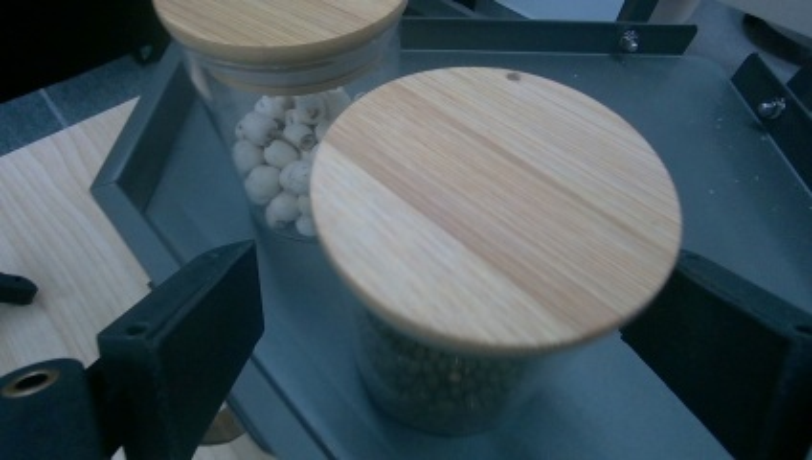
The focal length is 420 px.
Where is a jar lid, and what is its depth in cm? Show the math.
Position in the image: (496, 215)
Endpoints: (315, 210), (678, 210)
Size in pixels = 678 − 315 = 363 px
Physical size ≈ 6.2 cm
Distance from the camera = focal length × physical size ÷ size in pixels = 420 × 6.2 ÷ 363 = 7.2 cm
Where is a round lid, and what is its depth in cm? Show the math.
Position in the image: (251, 33)
Endpoints: (169, 32), (382, 32)
Size in pixels = 382 − 169 = 213 px
Physical size ≈ 5.0 cm
Distance from the camera = focal length × physical size ÷ size in pixels = 420 × 5.0 ÷ 213 = 9.9 cm
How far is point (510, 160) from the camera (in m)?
0.077
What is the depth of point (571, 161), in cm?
7.7
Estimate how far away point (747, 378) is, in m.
0.066
